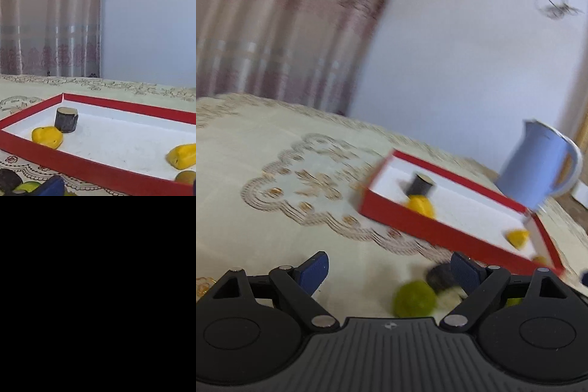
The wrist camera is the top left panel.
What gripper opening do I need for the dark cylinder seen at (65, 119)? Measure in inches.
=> 1.3 in
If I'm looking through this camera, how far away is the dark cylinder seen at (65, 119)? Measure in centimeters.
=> 35.6 cm
